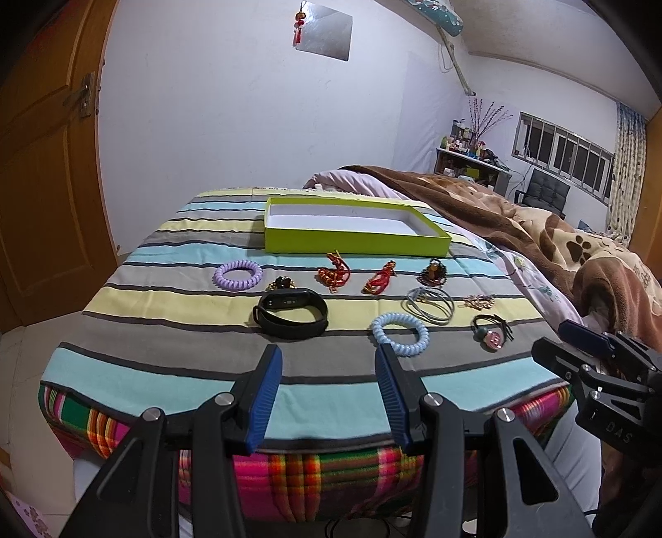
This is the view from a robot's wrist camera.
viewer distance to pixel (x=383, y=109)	61.1 in
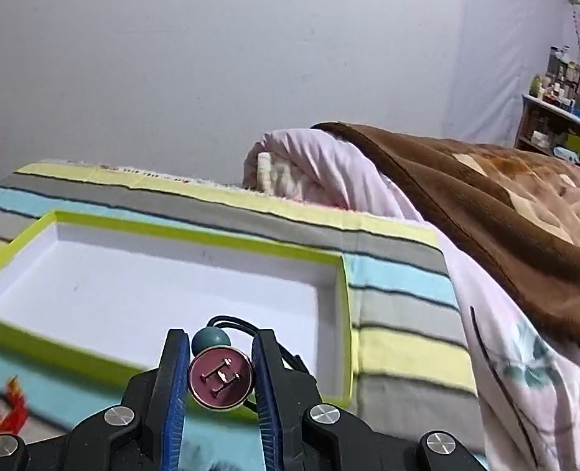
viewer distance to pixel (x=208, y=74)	49.0 in
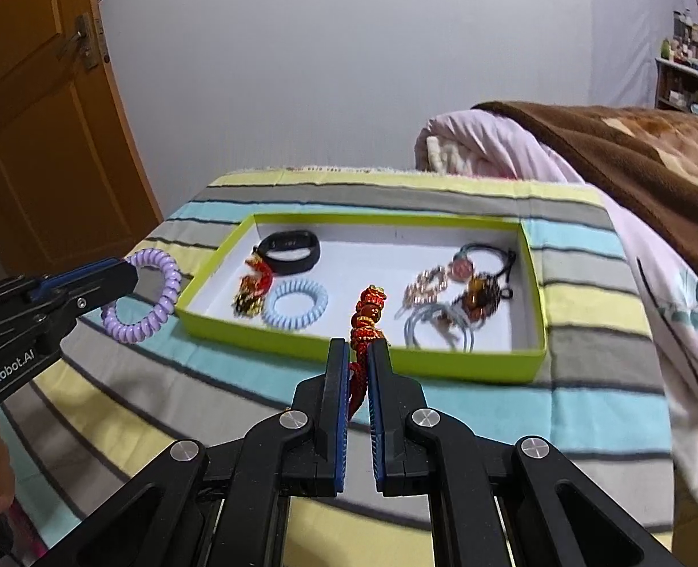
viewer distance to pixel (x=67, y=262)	43.1 in
